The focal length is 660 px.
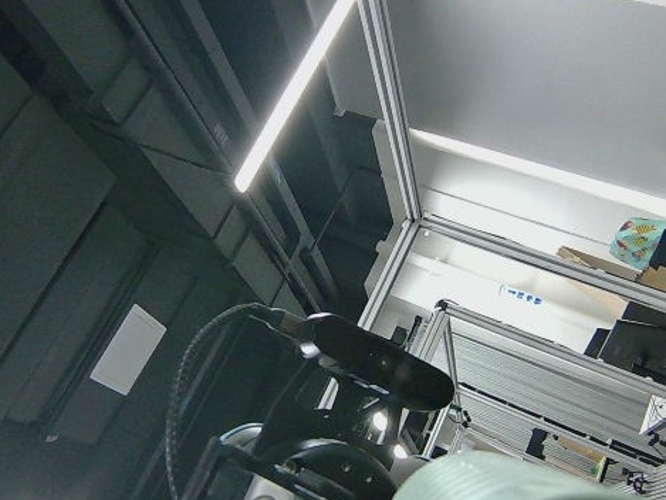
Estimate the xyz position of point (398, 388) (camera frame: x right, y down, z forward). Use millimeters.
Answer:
(36, 76, 359)

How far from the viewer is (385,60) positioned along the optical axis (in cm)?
99.0

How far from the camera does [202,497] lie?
0.28 metres

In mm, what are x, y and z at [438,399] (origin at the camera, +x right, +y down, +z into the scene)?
(60, 85, 372)

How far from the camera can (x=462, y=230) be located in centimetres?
145.0

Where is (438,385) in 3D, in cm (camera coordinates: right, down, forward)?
(5.9, 7.7, 37.0)

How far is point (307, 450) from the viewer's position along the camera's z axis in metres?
0.31

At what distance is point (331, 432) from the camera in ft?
1.18

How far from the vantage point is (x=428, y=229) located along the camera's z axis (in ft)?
4.91

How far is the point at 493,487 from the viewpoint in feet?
0.50

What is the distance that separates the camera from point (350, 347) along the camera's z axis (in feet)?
1.16

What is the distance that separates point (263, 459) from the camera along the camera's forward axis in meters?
0.32
